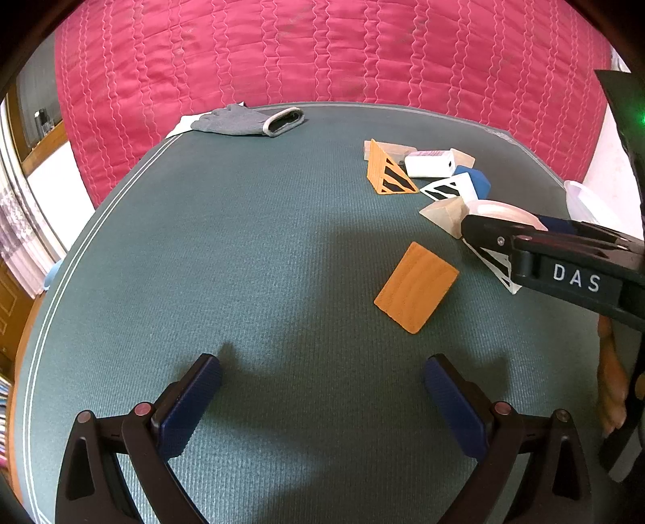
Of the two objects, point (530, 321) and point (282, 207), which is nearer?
point (530, 321)

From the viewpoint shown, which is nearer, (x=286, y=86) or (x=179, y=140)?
(x=179, y=140)

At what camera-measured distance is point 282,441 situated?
9.3cm

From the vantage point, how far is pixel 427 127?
0.33 meters

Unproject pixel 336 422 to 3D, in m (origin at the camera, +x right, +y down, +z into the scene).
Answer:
(0.005, 0.062, 0.099)

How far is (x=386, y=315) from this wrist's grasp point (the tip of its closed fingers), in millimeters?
38

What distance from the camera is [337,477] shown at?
0.08m

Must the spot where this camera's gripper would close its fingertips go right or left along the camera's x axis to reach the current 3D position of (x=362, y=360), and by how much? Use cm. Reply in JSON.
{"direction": "right", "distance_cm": 1.9}

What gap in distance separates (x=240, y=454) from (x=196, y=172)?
27.3 centimetres

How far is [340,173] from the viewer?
0.723ft

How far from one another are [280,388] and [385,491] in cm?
7.0

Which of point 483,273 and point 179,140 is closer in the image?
point 483,273

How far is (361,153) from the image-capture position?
9.91 inches

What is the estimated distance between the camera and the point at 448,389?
8.3cm

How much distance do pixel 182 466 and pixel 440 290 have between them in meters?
0.16

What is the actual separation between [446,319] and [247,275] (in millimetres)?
121

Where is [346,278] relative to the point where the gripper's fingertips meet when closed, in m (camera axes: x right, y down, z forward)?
(0.013, -0.037, 0.015)

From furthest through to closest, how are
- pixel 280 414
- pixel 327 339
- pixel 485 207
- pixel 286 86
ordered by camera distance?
pixel 286 86 → pixel 485 207 → pixel 327 339 → pixel 280 414

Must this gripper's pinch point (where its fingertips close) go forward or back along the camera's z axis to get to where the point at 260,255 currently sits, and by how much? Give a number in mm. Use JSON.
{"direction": "forward", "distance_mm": 26}

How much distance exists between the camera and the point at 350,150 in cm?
25.4

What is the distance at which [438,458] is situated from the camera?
8.5cm

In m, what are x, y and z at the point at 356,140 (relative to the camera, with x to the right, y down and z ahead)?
(0.041, -0.180, 0.275)

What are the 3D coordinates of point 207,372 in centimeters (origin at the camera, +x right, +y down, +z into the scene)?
(-5.0, 3.9, 9.4)

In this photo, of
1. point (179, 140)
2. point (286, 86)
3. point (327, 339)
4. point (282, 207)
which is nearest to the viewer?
point (327, 339)

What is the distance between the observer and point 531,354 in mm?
112

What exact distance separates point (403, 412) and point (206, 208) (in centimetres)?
20.7

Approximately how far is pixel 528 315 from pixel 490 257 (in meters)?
0.05
